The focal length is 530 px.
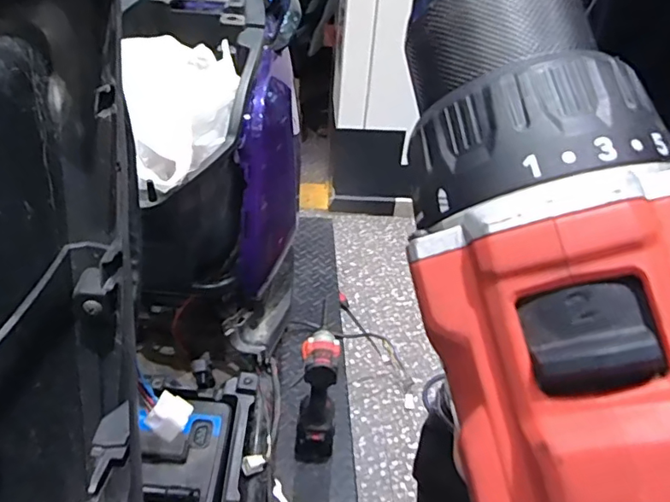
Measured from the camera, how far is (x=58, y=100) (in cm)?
23.3

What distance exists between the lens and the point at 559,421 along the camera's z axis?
0.087m

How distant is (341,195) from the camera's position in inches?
78.77

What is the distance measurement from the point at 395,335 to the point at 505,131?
56.48 inches

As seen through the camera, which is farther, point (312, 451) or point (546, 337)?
point (312, 451)

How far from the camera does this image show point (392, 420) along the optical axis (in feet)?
4.274

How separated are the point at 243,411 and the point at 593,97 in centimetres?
74.2

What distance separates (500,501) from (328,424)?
0.956m

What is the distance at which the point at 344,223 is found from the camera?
6.394ft

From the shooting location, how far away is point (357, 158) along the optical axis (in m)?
2.204

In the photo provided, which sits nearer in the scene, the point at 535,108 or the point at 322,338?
the point at 535,108

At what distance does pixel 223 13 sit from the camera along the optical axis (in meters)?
0.895

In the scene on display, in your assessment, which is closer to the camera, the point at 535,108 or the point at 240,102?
the point at 535,108

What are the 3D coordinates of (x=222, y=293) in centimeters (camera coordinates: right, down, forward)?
(-17.9, 6.7, 82.9)

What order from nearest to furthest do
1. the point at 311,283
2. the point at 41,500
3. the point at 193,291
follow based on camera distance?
the point at 41,500 < the point at 193,291 < the point at 311,283

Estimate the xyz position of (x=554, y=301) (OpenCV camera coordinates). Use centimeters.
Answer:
(3.7, 0.9, 9.3)

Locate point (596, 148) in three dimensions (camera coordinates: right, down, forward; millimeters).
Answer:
(46, -18, 96)

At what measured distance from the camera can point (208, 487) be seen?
2.206ft

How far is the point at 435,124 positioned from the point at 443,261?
0.030m

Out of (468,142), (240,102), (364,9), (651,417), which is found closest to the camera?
(651,417)

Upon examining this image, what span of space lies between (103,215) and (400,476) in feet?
3.677

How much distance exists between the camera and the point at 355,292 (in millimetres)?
1649

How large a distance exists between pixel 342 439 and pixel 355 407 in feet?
0.865
